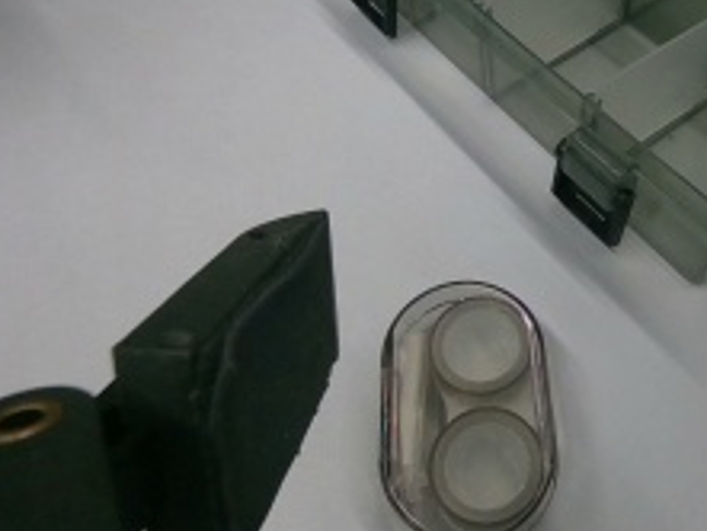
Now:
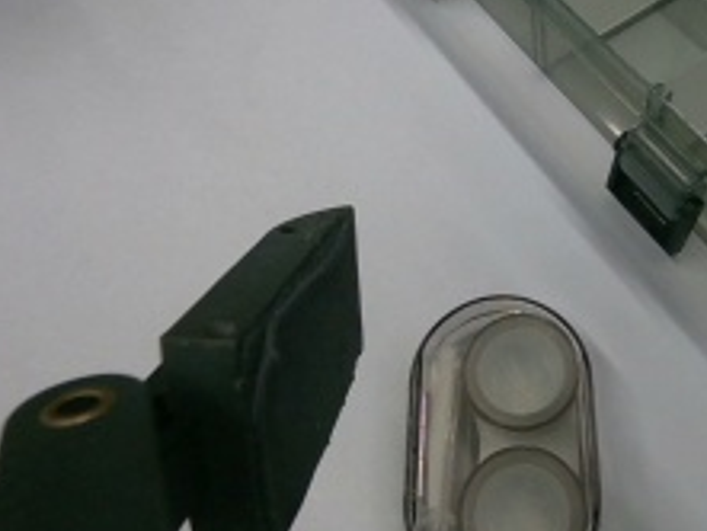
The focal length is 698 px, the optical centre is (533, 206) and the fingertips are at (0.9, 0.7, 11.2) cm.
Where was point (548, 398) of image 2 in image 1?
[507, 366]
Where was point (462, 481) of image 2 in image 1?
[431, 441]
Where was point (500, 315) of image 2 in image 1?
[461, 298]
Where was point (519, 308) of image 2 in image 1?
[478, 292]
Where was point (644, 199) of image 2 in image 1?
[584, 199]
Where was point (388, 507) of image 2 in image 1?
[362, 478]
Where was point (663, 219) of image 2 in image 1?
[602, 214]
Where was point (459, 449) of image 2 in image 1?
[427, 416]
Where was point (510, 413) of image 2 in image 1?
[473, 381]
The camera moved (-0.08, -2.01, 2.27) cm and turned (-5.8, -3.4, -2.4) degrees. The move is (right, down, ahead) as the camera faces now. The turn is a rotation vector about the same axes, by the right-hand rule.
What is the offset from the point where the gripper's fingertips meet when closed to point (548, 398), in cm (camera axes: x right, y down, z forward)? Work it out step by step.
In image 1: (507, 366)
Lens distortion: small
Corrected for the turn = (507, 366) rotated by (5.8, 3.4, 2.4) degrees = (543, 293)
Disparity in y = 293 - 398 = -105 px
Pixels from centre = 293 - 206 = 87 px
Depth = (focal length * move down - pixels from centre * move ahead) / disparity = (698 * (-2.01) - 87 * 2.27) / (-105) = (-1402.98 - 197.49) / (-105) = -1600.47 / (-105) = 15.2 cm
Right of the camera = (x - centre x) * depth / focal length = (548 - 533) * 15.2 / 698 = 0.3 cm
Down from the camera = (y - centre y) * depth / focal length = (398 - 206) * 15.2 / 698 = 4.2 cm
Offset = (right, down, depth) - fingertips = (0.3, 4.2, 15.2) - (0.9, 0.7, 11.2) = (-0.6, 3.5, 4.0) cm
Between the fingers? no
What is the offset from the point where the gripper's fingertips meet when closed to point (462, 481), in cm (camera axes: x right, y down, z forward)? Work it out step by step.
In image 1: (431, 441)
Lens distortion: small
Corrected for the turn = (431, 441) rotated by (5.8, 3.4, 2.4) degrees = (467, 360)
Disparity in y = 360 - 481 = -121 px
Pixels from centre = 360 - 206 = 154 px
Depth = (focal length * move down - pixels from centre * move ahead) / disparity = (698 * (-2.01) - 154 * 2.27) / (-121) = (-1402.98 - 349.58) / (-121) = -1752.56 / (-121) = 14.5 cm
Right of the camera = (x - centre x) * depth / focal length = (462 - 533) * 14.5 / 698 = -1.5 cm
Down from the camera = (y - centre y) * depth / focal length = (481 - 206) * 14.5 / 698 = 5.7 cm
Offset = (right, down, depth) - fingertips = (-1.5, 5.7, 14.5) - (0.9, 0.7, 11.2) = (-2.4, 5.0, 3.3) cm
Between the fingers? no
